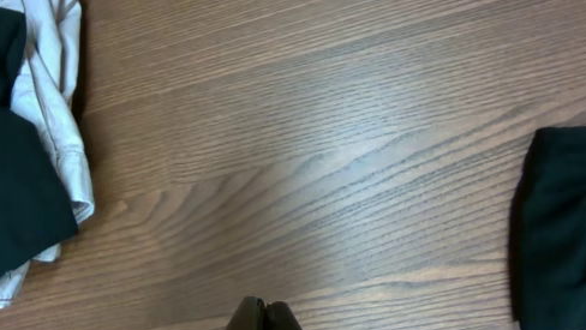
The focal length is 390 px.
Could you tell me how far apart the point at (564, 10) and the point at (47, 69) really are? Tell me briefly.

The estimated distance from the point at (47, 69) to the point at (564, 10) is 438 millimeters.

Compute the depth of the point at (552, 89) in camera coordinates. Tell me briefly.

The depth of the point at (552, 89) is 354 millimeters.

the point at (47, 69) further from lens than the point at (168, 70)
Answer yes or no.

No.

